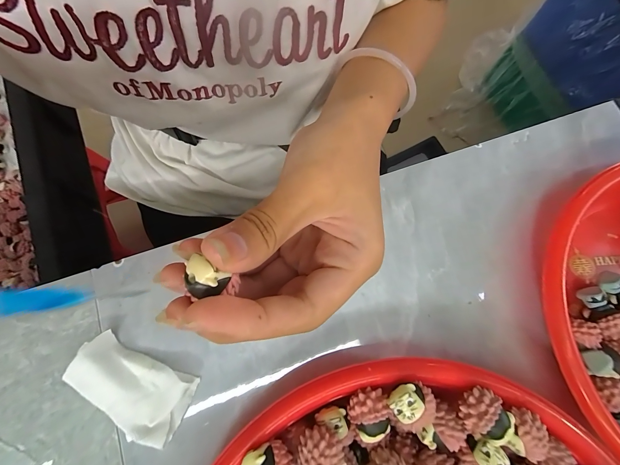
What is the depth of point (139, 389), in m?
0.13
